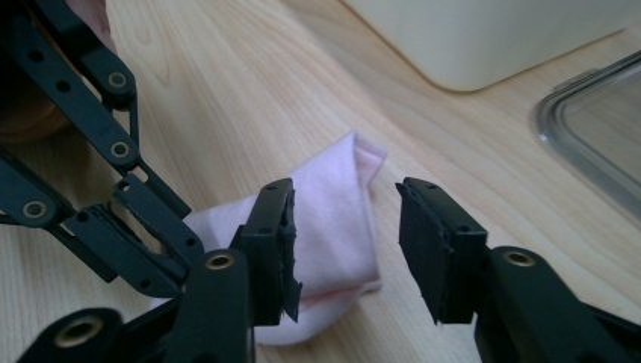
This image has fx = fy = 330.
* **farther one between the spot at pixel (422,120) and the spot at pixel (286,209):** spot at pixel (422,120)
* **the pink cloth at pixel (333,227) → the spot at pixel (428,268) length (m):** 0.030
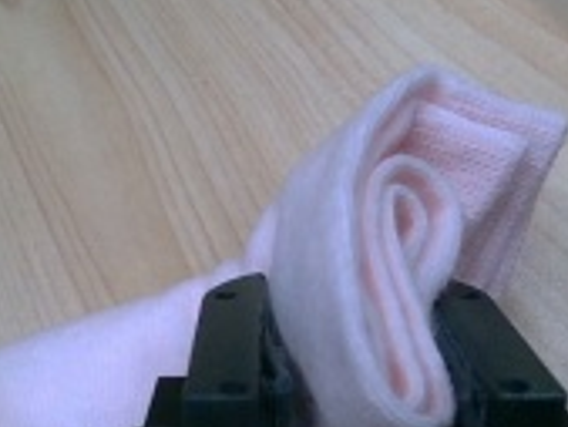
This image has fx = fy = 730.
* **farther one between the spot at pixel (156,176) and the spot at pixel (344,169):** spot at pixel (156,176)
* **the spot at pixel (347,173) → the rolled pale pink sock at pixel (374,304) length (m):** 0.017
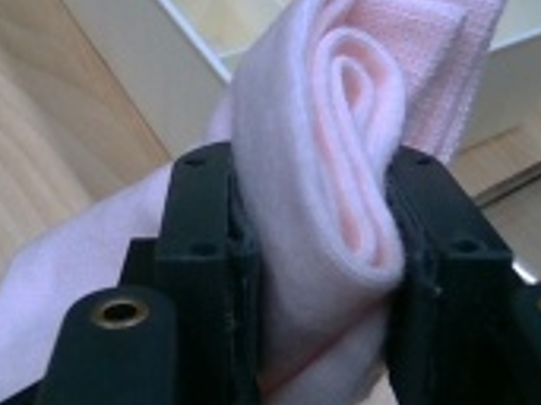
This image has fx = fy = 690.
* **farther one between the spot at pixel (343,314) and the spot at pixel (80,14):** spot at pixel (80,14)
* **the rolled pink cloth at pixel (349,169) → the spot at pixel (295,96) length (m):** 0.011
